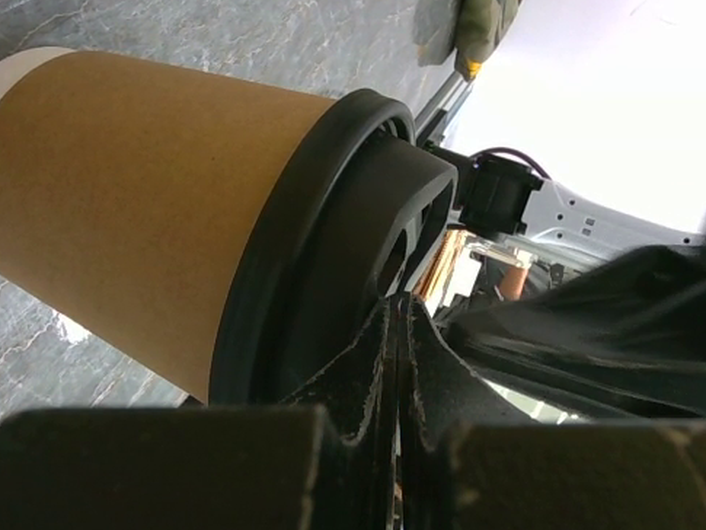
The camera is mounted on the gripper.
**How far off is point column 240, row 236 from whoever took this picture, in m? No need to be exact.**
0.10 meters

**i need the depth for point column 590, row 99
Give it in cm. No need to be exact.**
82 centimeters

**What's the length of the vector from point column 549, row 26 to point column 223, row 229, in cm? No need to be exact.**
82 centimeters

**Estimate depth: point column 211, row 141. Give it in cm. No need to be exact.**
11 centimeters

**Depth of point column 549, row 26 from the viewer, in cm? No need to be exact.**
78 centimeters

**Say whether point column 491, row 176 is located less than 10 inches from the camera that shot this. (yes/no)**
no

